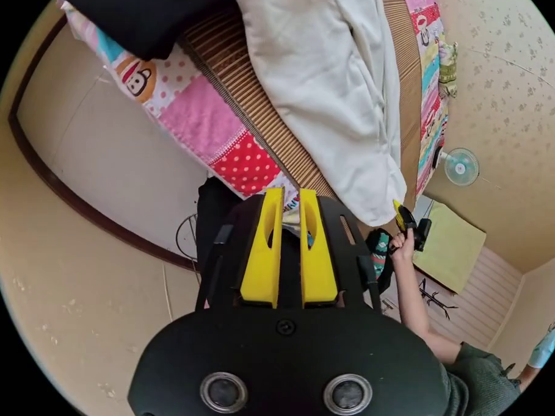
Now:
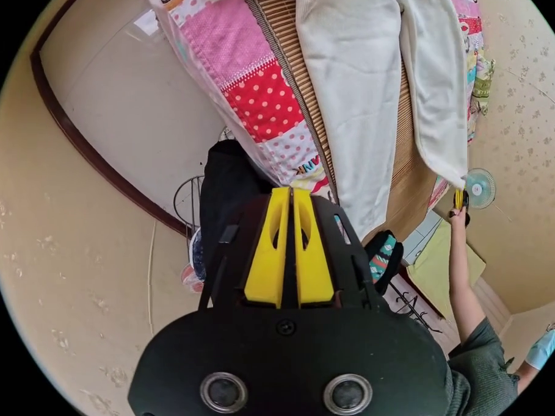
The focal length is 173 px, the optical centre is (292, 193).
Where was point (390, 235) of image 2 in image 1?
[382, 232]
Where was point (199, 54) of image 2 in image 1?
[182, 139]
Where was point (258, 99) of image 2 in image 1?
[240, 166]
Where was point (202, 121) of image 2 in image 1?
[188, 163]
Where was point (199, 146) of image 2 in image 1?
[190, 189]
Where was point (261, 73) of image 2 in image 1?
[238, 146]
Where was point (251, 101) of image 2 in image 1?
[234, 169]
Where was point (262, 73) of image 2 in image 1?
[238, 146]
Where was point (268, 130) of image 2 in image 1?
[253, 187]
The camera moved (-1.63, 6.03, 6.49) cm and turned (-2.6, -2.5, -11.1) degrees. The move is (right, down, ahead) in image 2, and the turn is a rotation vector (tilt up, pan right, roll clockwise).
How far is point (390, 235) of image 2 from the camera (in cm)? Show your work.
Match in image 1: (382, 232)
Lens distortion: too large to triangulate
Estimated depth ≈ 81.7 cm
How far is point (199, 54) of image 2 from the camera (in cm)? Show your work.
Match in image 1: (182, 139)
Lens distortion: too large to triangulate
Estimated depth ≈ 16.3 cm
